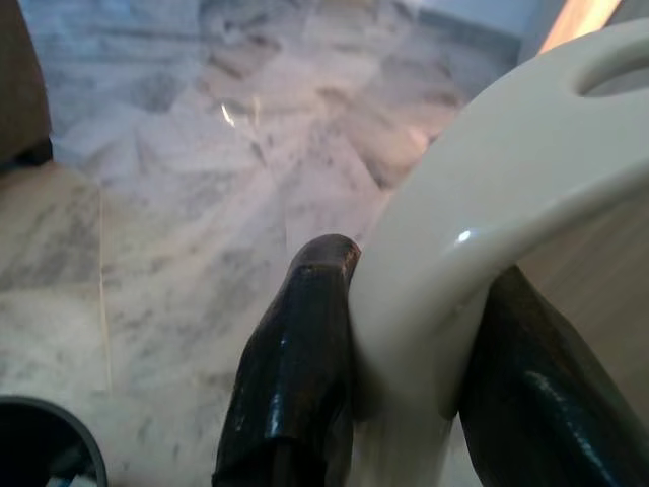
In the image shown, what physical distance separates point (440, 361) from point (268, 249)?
0.976 metres

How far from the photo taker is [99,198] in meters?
1.055

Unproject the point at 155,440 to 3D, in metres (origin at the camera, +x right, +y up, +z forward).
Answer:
(-0.300, -0.359, 0.718)

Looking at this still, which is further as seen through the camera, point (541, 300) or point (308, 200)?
point (308, 200)

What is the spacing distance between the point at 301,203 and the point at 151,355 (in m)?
0.553

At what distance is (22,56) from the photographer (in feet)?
2.885

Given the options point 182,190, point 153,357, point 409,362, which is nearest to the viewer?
point 409,362

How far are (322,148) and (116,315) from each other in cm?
79.3

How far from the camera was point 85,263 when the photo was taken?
0.926 m

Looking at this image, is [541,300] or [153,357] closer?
[541,300]

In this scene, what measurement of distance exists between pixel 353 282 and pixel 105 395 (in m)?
0.860

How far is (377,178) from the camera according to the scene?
4.216 ft

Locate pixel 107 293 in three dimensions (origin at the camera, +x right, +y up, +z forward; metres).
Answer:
(-0.475, -0.123, 0.888)

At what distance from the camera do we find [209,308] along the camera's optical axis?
89.6 centimetres

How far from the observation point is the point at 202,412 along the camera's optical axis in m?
0.760

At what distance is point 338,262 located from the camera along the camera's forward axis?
0.072 metres

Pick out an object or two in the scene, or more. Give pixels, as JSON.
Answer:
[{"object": "long-handled dustpan", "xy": [477, 182]}]

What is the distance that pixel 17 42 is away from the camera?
2.819 feet
